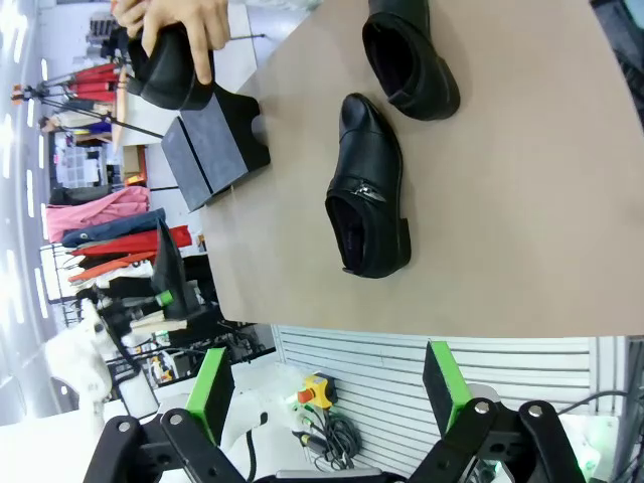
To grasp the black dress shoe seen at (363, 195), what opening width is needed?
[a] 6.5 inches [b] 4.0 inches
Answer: b
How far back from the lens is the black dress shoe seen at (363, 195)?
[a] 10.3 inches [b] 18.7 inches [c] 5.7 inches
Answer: b
